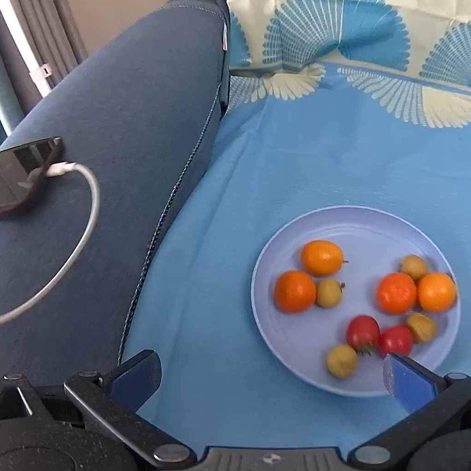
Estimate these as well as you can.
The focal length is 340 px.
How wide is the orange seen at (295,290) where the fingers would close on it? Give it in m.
That'd be about 0.036 meters.

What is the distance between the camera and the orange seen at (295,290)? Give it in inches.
About 11.1 inches from the camera.

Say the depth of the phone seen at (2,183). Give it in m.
0.189 meters, roughly.

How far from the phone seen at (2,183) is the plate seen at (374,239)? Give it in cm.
Around 33.8 centimeters, point to point.

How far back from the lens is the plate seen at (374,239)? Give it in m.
0.332 meters or so.

